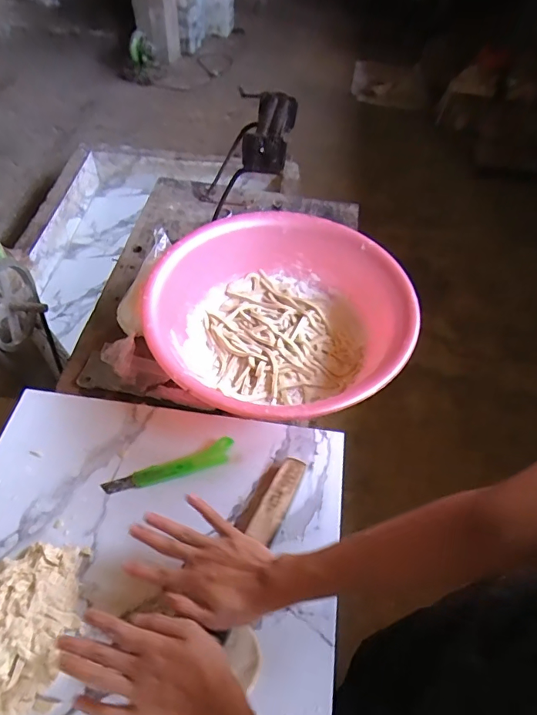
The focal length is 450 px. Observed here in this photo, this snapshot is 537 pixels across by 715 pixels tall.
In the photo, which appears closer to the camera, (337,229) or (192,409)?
(192,409)

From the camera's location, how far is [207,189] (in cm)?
106.9

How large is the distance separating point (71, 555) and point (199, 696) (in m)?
0.239

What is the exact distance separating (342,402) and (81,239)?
2.016 m

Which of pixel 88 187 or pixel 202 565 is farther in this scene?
pixel 88 187

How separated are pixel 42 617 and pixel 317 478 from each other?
0.371m

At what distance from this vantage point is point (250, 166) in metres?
0.771

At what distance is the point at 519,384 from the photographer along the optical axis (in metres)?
1.824

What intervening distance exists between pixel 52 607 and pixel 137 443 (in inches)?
8.83

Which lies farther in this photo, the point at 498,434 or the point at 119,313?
the point at 498,434

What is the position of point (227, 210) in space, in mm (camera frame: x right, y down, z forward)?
(-94, -339, 1044)

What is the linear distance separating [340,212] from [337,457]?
25.12 inches

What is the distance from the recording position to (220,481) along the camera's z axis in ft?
2.096

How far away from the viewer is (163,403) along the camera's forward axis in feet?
2.305

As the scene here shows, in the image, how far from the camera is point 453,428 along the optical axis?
167.1 cm

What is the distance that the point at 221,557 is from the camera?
0.510 metres

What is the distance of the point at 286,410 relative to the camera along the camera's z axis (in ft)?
1.916

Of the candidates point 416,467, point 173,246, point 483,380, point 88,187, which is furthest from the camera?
point 88,187

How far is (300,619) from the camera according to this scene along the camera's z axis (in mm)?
537

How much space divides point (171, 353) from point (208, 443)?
0.143 meters

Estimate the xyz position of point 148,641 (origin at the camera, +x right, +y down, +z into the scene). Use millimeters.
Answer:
(-121, 287, 454)

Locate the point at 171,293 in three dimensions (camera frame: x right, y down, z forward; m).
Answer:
(-0.164, -0.109, 0.763)

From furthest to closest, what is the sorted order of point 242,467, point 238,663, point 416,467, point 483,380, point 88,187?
point 88,187 > point 483,380 > point 416,467 > point 242,467 > point 238,663
